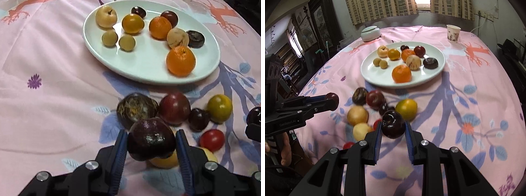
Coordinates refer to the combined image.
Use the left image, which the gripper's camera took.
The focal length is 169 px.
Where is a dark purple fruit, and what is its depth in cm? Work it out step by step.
Pixel: (151, 139)
Edges: (148, 118), (153, 158)
Apparent size = sqrt((153 - 148)**2 + (158 - 118)**2) = 40 px
Actual size ~ 2.9 cm
Distance = focal length * actual size / apparent size = 169 * 2.9 / 40 = 12.3 cm
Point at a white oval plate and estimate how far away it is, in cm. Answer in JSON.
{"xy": [150, 70], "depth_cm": 26.0}
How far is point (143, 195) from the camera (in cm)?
15.2
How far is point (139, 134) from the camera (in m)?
0.115
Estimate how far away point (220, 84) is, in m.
0.281
